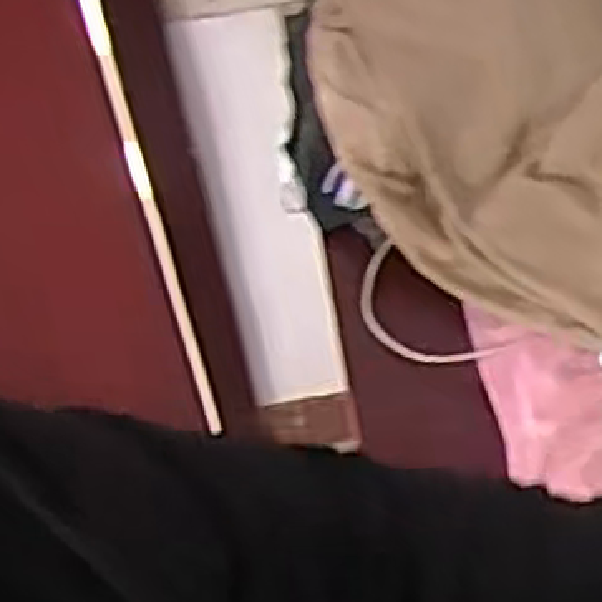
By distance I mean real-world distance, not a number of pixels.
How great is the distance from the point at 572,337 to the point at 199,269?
31.80 inches

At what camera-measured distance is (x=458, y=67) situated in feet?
3.408

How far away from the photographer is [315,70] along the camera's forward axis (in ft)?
3.515

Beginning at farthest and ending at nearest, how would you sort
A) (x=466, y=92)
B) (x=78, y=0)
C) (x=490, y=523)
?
(x=78, y=0), (x=466, y=92), (x=490, y=523)

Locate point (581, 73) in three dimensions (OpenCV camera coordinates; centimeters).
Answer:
(22.9, -18.5, 101.6)

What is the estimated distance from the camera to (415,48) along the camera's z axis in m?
1.054

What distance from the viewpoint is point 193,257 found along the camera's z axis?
5.318 ft

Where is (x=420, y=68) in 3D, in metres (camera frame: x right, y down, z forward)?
(0.100, -0.192, 1.051)

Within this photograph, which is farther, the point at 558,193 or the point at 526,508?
the point at 558,193

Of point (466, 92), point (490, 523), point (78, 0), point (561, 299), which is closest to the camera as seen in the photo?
point (490, 523)

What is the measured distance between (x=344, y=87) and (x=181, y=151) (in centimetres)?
49.9

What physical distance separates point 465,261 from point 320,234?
163mm

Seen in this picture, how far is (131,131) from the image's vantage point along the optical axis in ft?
5.075

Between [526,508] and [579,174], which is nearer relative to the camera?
[526,508]

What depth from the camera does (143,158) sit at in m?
1.569

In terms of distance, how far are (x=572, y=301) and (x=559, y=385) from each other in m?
0.077

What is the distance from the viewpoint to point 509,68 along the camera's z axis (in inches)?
40.80

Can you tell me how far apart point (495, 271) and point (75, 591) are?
29.49 inches

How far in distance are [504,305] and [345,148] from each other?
19.8 cm

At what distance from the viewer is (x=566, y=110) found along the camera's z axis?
1.016m

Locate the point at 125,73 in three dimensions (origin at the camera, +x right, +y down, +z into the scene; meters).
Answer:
(-0.201, -0.261, 1.490)

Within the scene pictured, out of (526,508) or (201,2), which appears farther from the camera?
(201,2)

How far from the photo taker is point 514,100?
1.028 m
